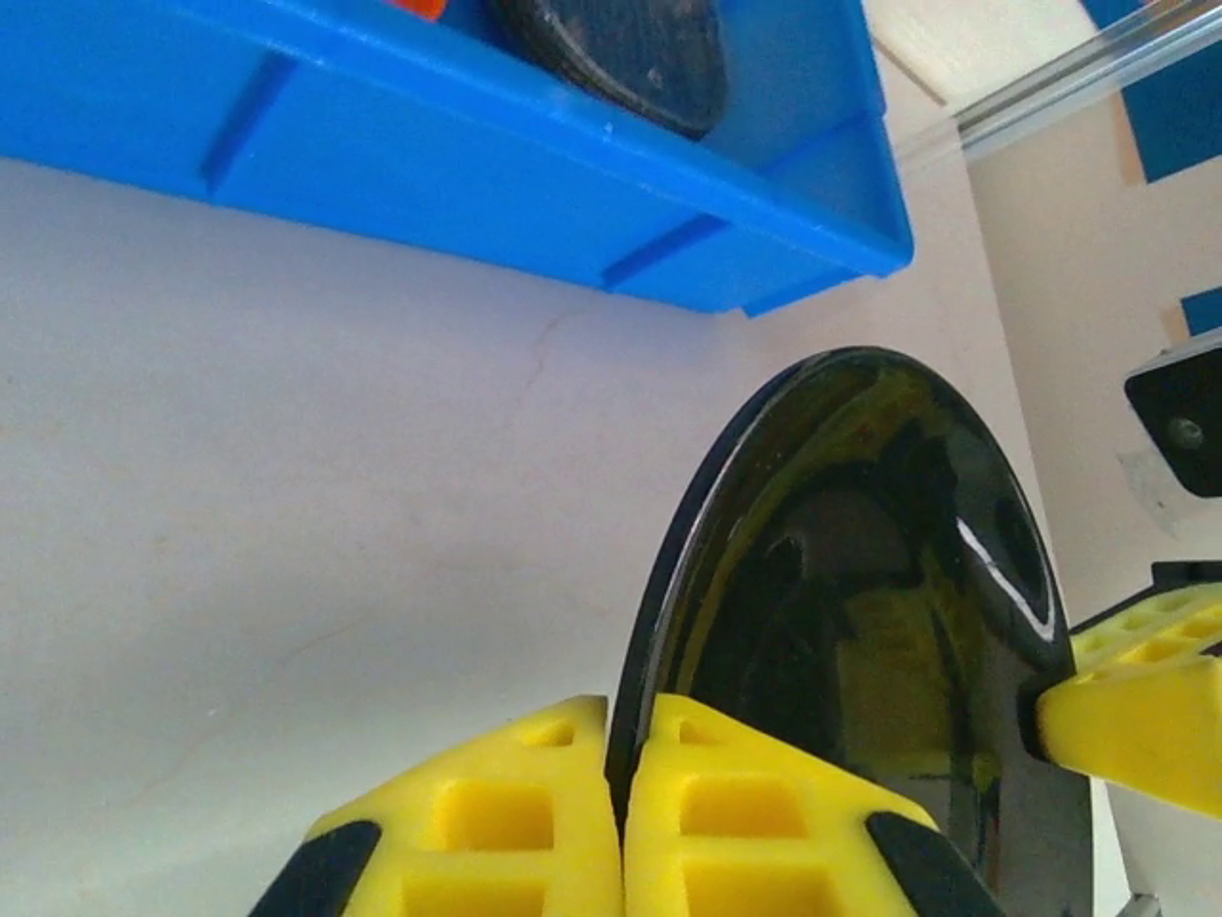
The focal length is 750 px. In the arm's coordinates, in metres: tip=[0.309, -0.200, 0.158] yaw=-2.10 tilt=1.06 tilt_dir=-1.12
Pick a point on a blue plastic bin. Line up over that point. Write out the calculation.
Blue plastic bin: pixel (358, 115)
Going straight down, the gripper lands at: (237, 741)
Offset right in the image ≈ -0.019 m, ignoring height (the point only appears right of the landing spot because of the viewpoint)
Offset up in the image ≈ 0.136 m
Image right, in the arm's axes = (cos(yaw), sin(yaw)) = (cos(-2.10), sin(-2.10)) = (-0.505, -0.863)
Image up, in the arm's axes = (-sin(yaw), cos(yaw)) = (0.863, -0.505)
Move = offset right × image right + offset up × image up = -0.019 × (-0.505, -0.863) + 0.136 × (0.863, -0.505) = (0.127, -0.052) m
New position = tip + move = (0.309, -0.200) + (0.127, -0.052) = (0.436, -0.252) m
Length of the move = √(0.127² + (-0.052)²) = 0.137 m
Already lined up (within 0.02 m)? 0.137 ≥ 0.02, so no
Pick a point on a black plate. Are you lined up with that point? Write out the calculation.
Black plate: pixel (850, 593)
Going straight down, the gripper lands at: (237, 741)
Offset right in the image ≈ 0.072 m
Offset up in the image ≈ 0.027 m
Image right, in the arm's axes = (cos(yaw), sin(yaw)) = (cos(-2.10), sin(-2.10)) = (-0.505, -0.863)
Image up, in the arm's axes = (-sin(yaw), cos(yaw)) = (0.863, -0.505)
Move = offset right × image right + offset up × image up = 0.072 × (-0.505, -0.863) + 0.027 × (0.863, -0.505) = (-0.013, -0.076) m
New position = tip + move = (0.309, -0.200) + (-0.013, -0.076) = (0.296, -0.276) m
Length of the move = √((-0.013)² + (-0.076)²) = 0.077 m
Lined up (within 0.02 m)? 0.077 ≥ 0.02, so no
